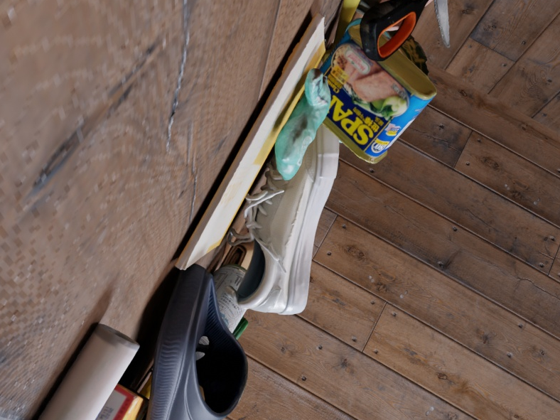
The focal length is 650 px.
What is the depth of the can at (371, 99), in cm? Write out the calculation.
Opposite edges: (411, 40), (334, 134)
True size across the line of sight ≈ 11.3 cm
Size in the image = √((411 - 334)² + (134 - 40)²) = 122 px
Depth = focal length · true size / size in the image = 650 · 11.3 / 122 = 60.2 cm
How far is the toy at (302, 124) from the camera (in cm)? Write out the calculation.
Opposite edges: (325, 77), (279, 174)
True size across the line of sight ≈ 9.1 cm
Size in the image = √((325 - 279)² + (174 - 77)²) = 107 px
Depth = focal length · true size / size in the image = 650 · 9.1 / 107 = 55.3 cm
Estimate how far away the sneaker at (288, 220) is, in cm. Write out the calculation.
Opposite edges: (324, 125), (279, 315)
True size across the line of sight ≈ 20.7 cm
Size in the image = √((324 - 279)² + (315 - 125)²) = 195 px
Depth = focal length · true size / size in the image = 650 · 20.7 / 195 = 69.0 cm
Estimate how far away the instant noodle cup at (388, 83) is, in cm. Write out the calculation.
Opposite edges: (412, 38), (333, 131)
True size across the line of sight ≈ 13.9 cm
Size in the image = √((412 - 333)² + (131 - 38)²) = 122 px
Depth = focal length · true size / size in the image = 650 · 13.9 / 122 = 74.1 cm
